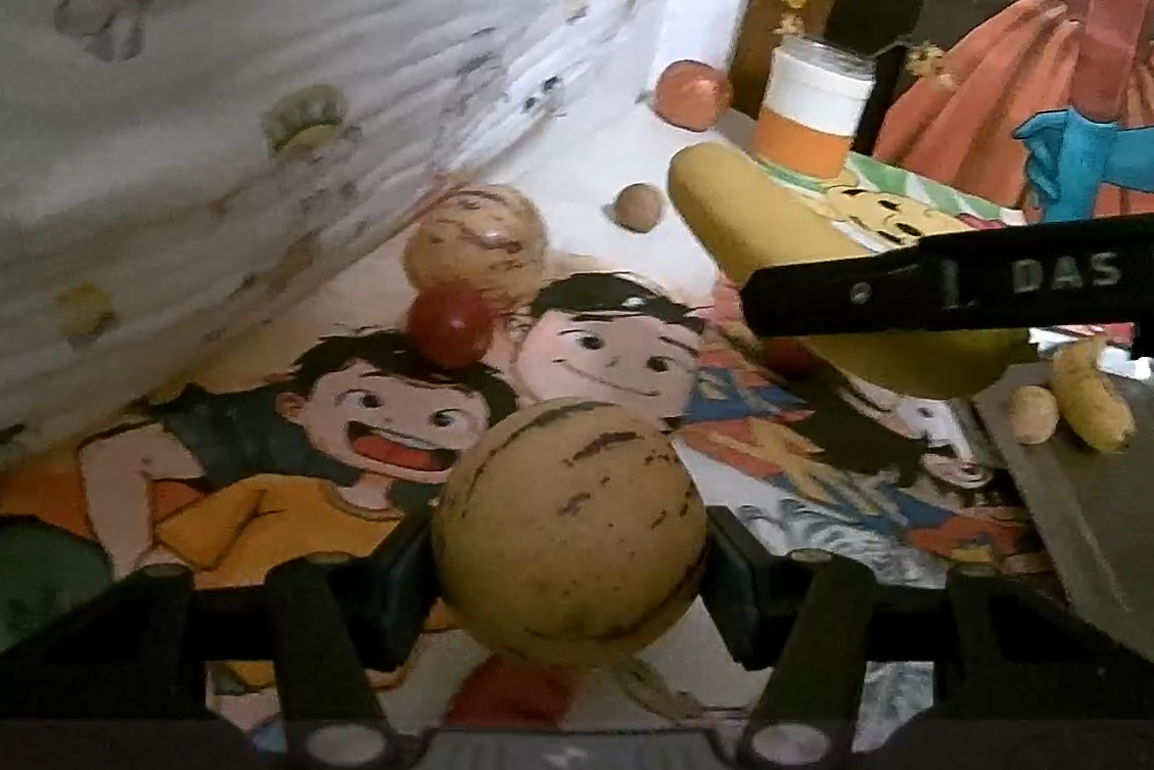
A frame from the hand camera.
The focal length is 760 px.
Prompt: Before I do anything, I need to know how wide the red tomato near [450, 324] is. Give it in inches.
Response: 1.2 inches

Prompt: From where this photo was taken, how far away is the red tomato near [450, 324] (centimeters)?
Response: 25.1 centimeters

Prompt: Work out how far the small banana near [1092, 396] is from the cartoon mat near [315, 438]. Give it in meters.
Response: 0.344 meters

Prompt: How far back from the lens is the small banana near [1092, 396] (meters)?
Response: 0.307 meters

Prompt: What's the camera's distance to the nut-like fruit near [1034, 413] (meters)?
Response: 0.298 meters

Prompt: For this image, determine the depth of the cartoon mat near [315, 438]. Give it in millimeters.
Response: 215 millimeters

